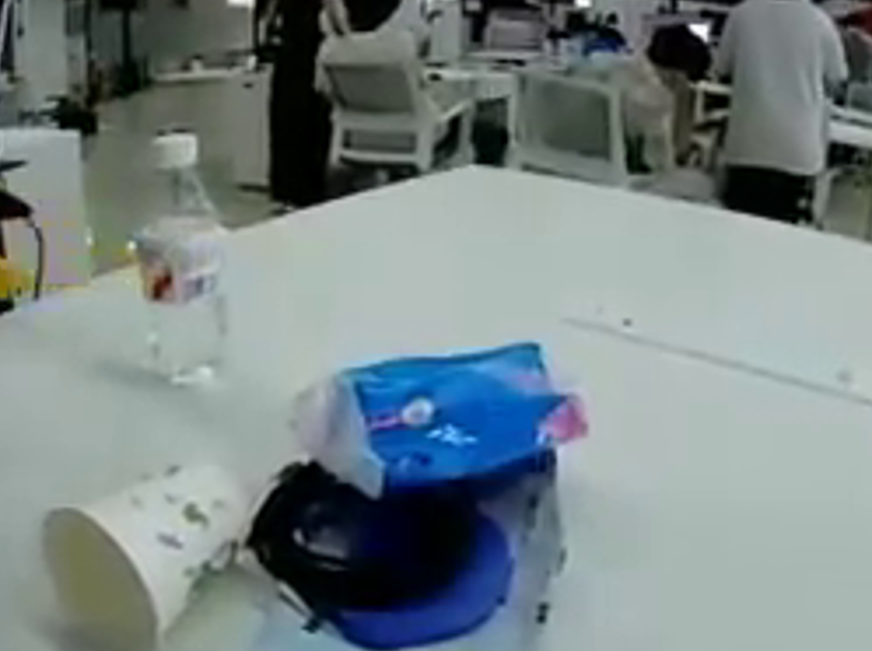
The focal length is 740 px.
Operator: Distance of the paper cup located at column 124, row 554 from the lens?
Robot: Roughly 0.266 metres
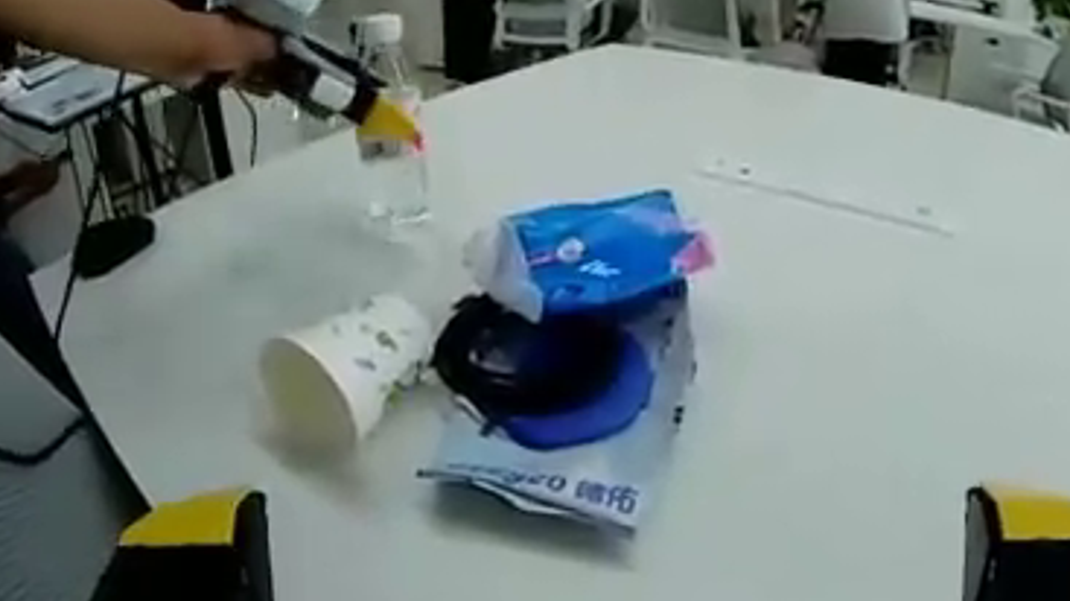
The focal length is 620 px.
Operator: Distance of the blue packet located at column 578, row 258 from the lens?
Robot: Roughly 0.357 metres
